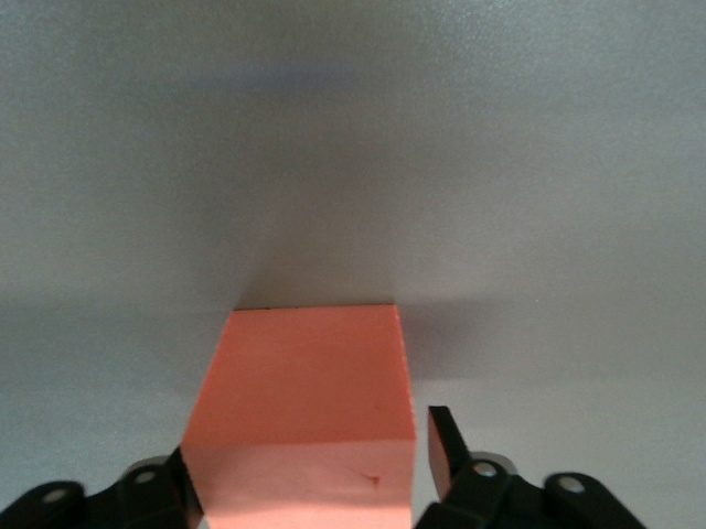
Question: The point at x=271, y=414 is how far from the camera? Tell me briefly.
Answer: I'd estimate 4.7 in.

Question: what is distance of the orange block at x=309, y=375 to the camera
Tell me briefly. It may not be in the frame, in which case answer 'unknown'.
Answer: The orange block at x=309, y=375 sits about 5.2 in away.

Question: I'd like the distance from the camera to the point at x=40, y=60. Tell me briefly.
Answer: Somewhere near 4.7 in.

